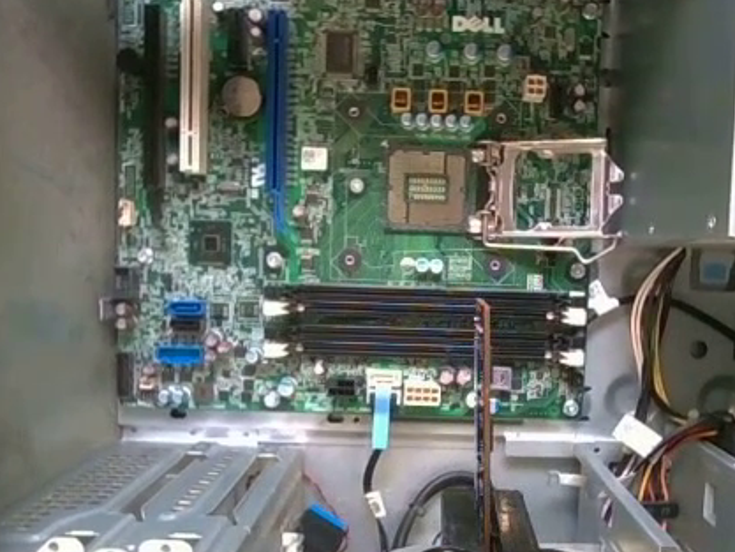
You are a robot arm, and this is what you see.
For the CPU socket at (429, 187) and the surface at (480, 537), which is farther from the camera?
the CPU socket at (429, 187)
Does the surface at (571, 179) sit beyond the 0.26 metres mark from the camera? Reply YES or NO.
YES
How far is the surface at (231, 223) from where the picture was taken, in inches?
14.4 inches
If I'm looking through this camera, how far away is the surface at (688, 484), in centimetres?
32.0 centimetres
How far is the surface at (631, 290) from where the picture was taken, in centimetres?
36.1 centimetres
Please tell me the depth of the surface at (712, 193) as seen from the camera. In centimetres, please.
22.6 centimetres
